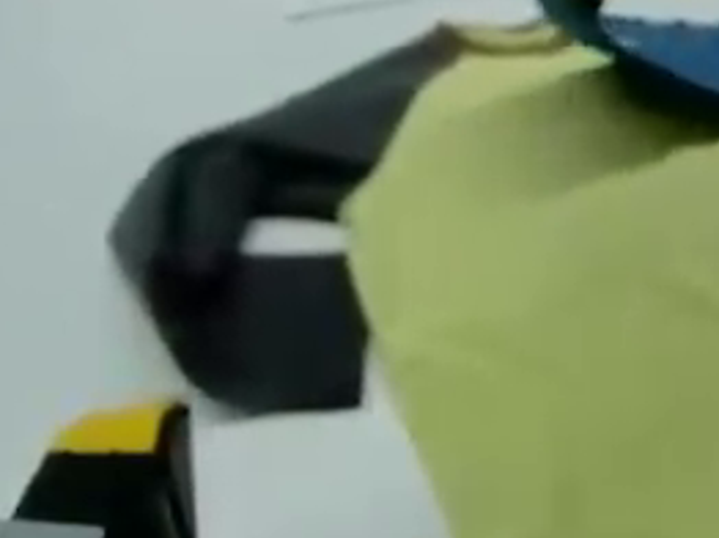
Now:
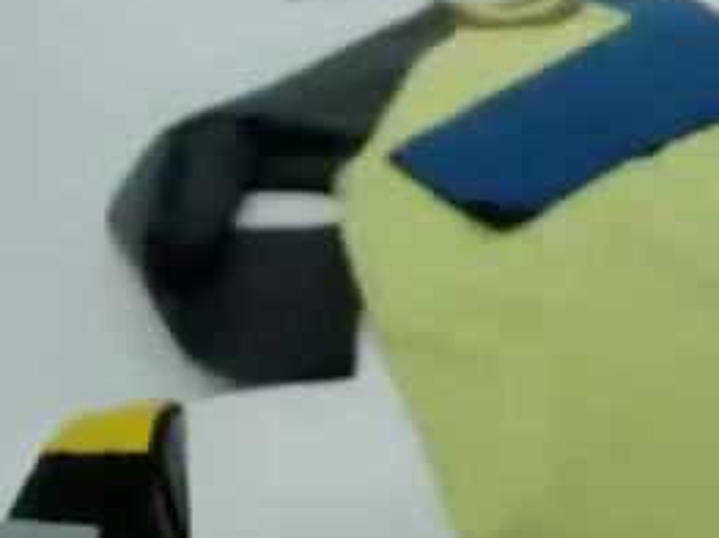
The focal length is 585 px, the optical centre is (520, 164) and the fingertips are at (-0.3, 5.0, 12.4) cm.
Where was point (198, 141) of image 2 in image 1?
[203, 165]
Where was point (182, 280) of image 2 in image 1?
[187, 308]
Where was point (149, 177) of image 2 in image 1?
[153, 200]
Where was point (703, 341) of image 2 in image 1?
[703, 369]
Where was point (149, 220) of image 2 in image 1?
[154, 245]
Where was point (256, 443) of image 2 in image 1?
[265, 468]
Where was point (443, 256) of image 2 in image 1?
[448, 283]
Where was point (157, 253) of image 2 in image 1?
[162, 279]
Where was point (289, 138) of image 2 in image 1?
[295, 164]
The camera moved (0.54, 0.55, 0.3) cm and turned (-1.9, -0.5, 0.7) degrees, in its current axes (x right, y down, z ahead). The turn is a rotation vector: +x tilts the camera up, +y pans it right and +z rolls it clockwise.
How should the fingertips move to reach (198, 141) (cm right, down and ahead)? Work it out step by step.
In image 1: (203, 165)
Lens distortion: too large to triangulate
Depth by eye ≈ 30.2 cm
Right of the camera ≈ -18.6 cm
Down from the camera ≈ -1.3 cm
From the fingertips = (right, down, depth) − fingertips = (-18.6, -1.3, 30.2) − (-0.3, 5.0, 12.4) = (-18.3, -6.3, 17.8) cm
Between the fingers? no
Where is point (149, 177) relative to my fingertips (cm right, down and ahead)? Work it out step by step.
In image 1: (153, 200)
Lens distortion: too large to triangulate
Depth by eye ≈ 27.3 cm
Right of the camera ≈ -20.2 cm
Down from the camera ≈ 0.7 cm
From the fingertips = (right, down, depth) − fingertips = (-20.2, 0.7, 27.3) − (-0.3, 5.0, 12.4) = (-19.9, -4.3, 14.9) cm
Between the fingers? no
